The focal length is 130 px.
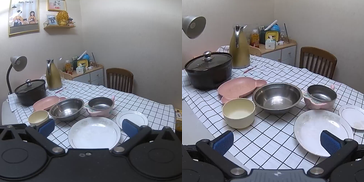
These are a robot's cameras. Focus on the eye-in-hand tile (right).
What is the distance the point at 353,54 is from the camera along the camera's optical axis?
43.55 inches

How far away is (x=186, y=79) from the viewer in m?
0.655

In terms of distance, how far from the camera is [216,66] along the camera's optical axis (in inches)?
22.19

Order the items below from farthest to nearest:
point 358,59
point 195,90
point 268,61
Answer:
1. point 358,59
2. point 268,61
3. point 195,90

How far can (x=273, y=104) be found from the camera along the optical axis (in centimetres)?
53.7

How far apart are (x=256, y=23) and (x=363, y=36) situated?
3.527 ft

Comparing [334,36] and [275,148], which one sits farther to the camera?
[334,36]

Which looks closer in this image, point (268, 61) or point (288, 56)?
point (268, 61)

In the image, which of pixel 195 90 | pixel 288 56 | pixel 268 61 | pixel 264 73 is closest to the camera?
pixel 195 90

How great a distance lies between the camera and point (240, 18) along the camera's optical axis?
1.117 meters

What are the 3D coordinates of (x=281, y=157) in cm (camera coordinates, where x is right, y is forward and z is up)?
(2.1, 33.7, -18.3)

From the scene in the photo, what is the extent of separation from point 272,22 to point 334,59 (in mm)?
835

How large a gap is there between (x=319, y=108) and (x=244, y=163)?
1.028ft

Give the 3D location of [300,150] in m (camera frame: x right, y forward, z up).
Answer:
(0.080, 0.357, -0.171)

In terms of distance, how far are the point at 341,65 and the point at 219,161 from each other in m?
1.405

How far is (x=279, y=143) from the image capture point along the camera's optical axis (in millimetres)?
380

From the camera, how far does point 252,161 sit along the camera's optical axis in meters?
0.322

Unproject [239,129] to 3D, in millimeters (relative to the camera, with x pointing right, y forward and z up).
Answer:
(-112, 421, -125)

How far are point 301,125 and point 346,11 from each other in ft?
3.862

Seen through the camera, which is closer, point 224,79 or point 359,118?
point 359,118

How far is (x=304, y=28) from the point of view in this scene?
1.316 metres

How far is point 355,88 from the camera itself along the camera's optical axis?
4.002 ft

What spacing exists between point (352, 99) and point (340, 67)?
0.779 m
